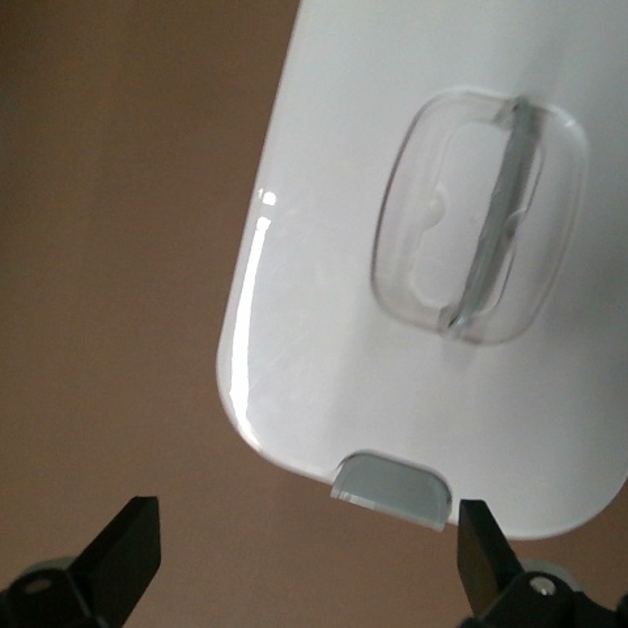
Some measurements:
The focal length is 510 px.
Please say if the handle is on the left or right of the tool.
Right
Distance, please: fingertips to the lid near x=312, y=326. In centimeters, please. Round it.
13 cm
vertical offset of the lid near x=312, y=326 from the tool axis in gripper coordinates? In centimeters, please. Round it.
Up by 5 cm
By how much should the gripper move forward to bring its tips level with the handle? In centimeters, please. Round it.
11 cm
